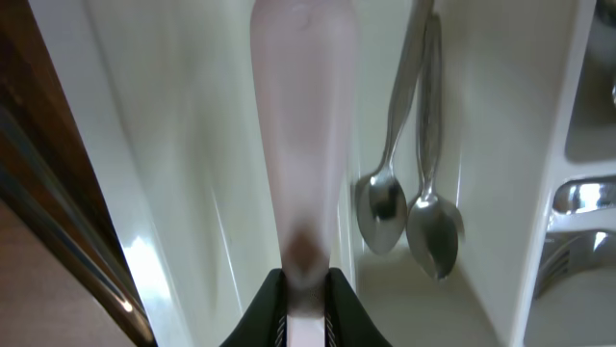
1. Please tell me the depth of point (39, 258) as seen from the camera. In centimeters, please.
Approximately 18.7 cm
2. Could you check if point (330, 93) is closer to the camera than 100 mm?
Yes
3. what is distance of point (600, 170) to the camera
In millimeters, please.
Approximately 122 mm
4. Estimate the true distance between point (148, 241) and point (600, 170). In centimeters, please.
Approximately 18.3 cm
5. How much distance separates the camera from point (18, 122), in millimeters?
Approximately 158 mm
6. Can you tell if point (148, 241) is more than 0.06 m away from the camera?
Yes
